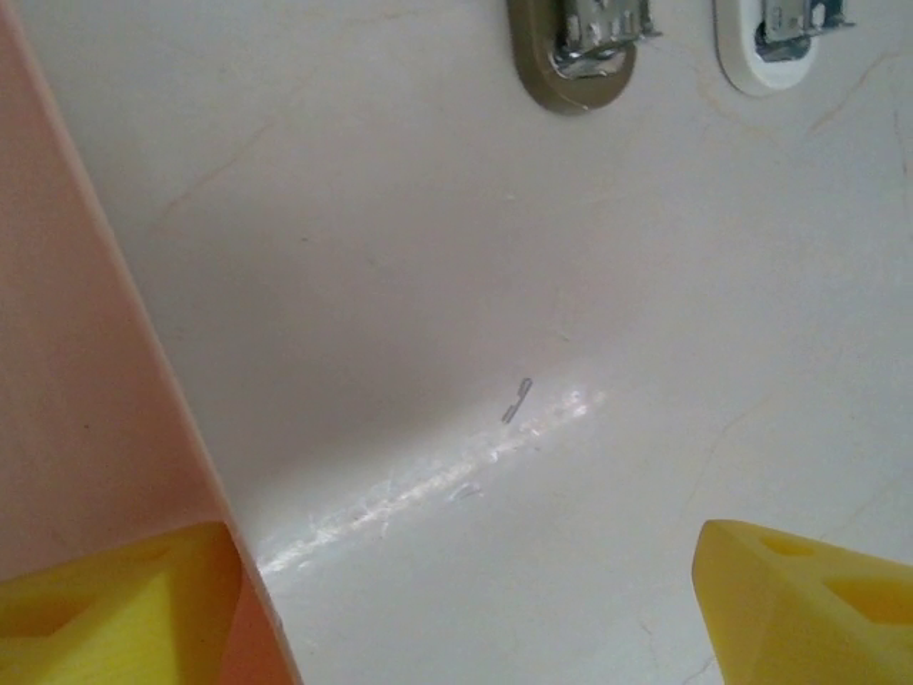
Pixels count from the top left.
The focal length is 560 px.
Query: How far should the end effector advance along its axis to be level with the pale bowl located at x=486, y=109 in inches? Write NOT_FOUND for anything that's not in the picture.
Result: NOT_FOUND
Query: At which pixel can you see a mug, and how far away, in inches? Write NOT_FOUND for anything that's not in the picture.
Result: NOT_FOUND
Query: At which pixel can you see a stapler, and how far away, in inches? Write NOT_FOUND for anything that's not in the picture.
Result: x=574, y=59, 4.6 in
